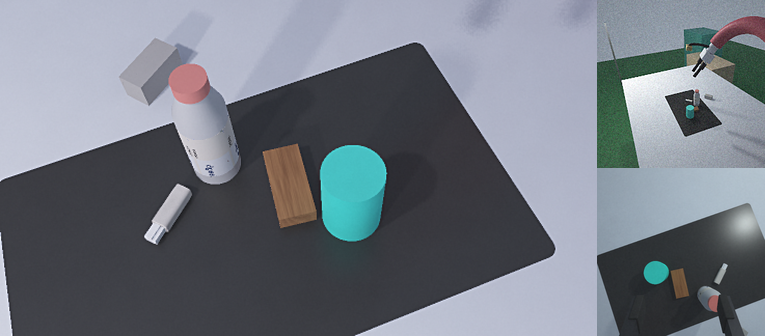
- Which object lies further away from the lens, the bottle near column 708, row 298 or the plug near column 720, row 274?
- the plug
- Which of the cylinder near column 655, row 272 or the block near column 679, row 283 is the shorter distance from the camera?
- the cylinder
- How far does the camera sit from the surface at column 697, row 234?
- 461 mm
